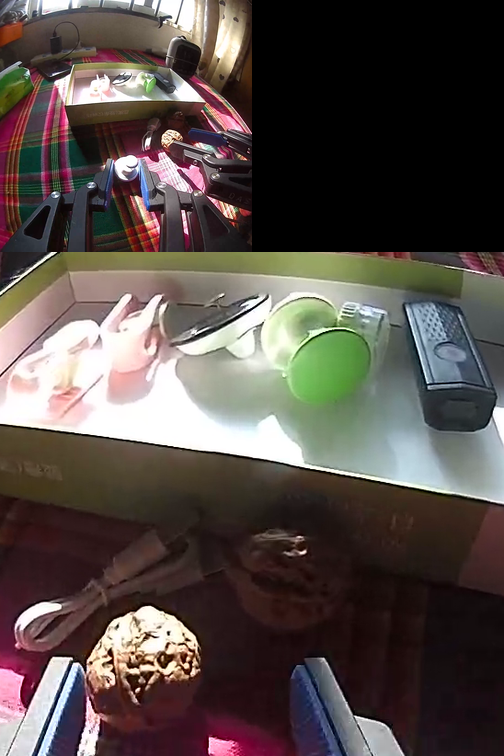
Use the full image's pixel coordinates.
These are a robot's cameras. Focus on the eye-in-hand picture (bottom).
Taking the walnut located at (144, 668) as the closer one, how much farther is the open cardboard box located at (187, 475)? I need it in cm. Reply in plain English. My estimate is 3.3 centimeters.
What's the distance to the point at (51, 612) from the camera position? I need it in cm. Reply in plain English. It's about 14.2 centimeters away.
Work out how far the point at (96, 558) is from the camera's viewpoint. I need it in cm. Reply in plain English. I'd say 16.9 centimeters.
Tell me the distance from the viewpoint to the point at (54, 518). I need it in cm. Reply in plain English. The depth is 17.9 centimeters.
